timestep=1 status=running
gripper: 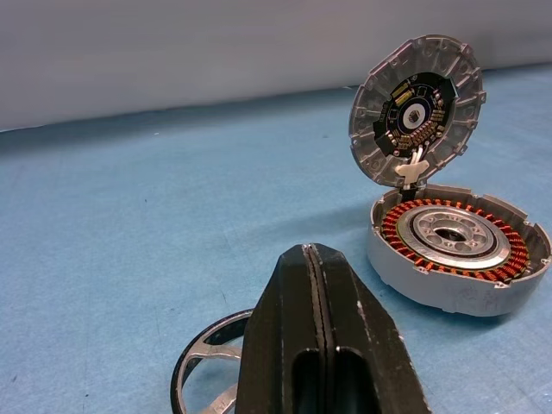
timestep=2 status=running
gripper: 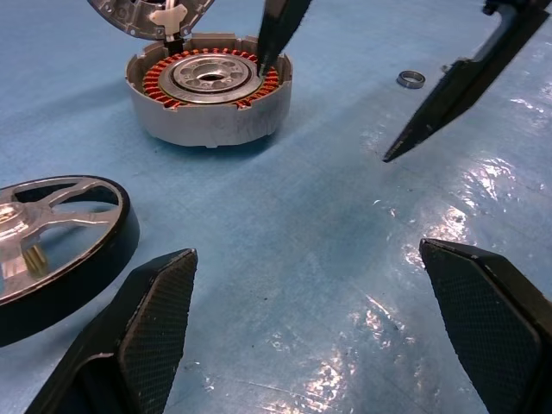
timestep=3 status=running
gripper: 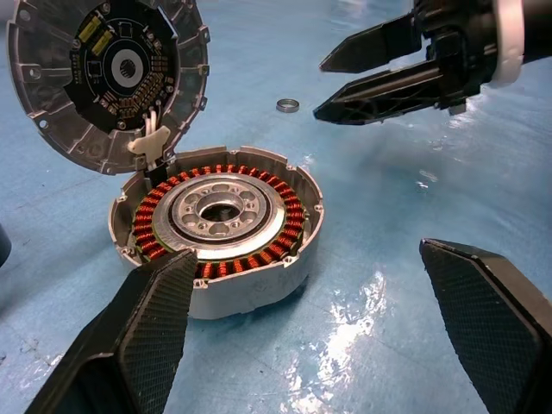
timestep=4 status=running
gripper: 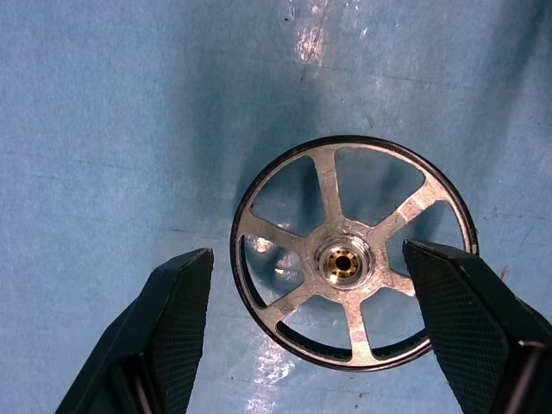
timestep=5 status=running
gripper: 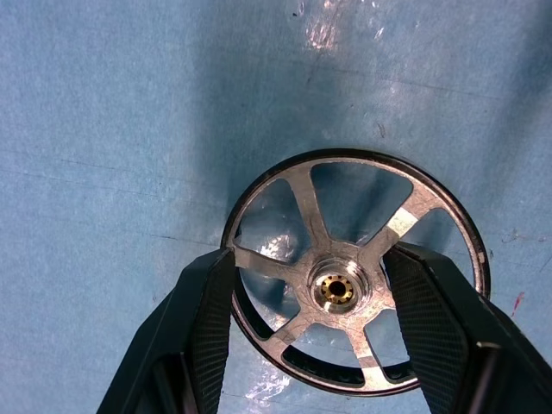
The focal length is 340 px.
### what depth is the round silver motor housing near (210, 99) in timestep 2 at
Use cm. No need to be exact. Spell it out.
sixteen centimetres

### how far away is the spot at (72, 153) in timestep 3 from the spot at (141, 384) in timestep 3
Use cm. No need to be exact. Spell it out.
ten centimetres

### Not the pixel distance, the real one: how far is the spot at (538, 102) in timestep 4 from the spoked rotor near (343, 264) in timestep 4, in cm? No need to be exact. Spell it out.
nine centimetres

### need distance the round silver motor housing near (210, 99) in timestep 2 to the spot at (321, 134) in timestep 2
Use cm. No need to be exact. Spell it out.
seven centimetres

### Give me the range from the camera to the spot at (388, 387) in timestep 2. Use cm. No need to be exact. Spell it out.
eleven centimetres

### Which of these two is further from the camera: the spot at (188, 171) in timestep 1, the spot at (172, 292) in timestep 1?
the spot at (188, 171) in timestep 1

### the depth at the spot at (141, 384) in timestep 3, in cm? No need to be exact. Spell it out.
six centimetres

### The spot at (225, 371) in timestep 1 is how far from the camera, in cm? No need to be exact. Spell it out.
fourteen centimetres

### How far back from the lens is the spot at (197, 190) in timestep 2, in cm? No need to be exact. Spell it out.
sixteen centimetres

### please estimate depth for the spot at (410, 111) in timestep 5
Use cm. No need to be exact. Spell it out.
eleven centimetres

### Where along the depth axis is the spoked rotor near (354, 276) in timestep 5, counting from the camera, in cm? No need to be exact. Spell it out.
ten centimetres

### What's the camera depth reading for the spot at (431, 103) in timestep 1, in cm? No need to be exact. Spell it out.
nineteen centimetres

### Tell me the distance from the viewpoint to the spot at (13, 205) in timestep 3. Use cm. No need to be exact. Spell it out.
eighteen centimetres

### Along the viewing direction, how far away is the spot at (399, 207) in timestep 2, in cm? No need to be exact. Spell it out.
seventeen centimetres

